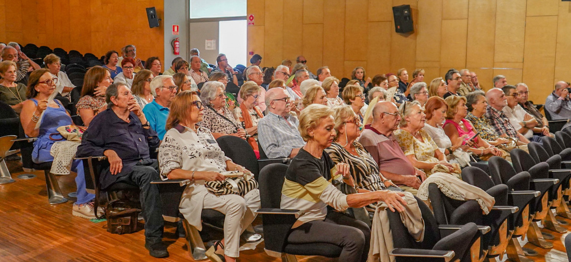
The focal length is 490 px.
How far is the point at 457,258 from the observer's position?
2.11 m

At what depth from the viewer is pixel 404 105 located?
3.69 meters

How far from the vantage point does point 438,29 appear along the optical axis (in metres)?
9.65

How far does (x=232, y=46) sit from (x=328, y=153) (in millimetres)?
9619

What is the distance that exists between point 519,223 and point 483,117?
234 cm

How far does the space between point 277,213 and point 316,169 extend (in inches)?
11.4

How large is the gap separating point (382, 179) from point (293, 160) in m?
0.90

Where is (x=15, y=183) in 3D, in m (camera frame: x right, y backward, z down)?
(-2.63, -4.76, 0.51)

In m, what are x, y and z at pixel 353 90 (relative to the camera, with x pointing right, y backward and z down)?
(0.67, -4.85, -0.40)

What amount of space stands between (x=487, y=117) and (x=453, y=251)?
3871 millimetres

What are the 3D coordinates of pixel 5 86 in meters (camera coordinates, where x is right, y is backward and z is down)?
(-3.04, -5.31, -0.48)

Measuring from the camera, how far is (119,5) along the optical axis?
12693 mm

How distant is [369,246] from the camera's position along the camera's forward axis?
243 centimetres

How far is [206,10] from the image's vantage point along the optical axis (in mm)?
12156

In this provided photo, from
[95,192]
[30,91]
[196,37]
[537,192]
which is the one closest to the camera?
[537,192]

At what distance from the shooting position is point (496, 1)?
9.12 m

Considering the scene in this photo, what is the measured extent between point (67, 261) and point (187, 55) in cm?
1020

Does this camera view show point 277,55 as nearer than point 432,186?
No

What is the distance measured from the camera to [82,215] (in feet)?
12.6

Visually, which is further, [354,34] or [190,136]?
[354,34]

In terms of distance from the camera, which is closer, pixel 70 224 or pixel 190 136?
pixel 190 136

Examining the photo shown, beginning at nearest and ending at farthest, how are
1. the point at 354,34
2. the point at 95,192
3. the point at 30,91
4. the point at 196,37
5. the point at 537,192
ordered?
the point at 537,192 → the point at 95,192 → the point at 30,91 → the point at 354,34 → the point at 196,37

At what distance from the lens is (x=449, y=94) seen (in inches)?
278
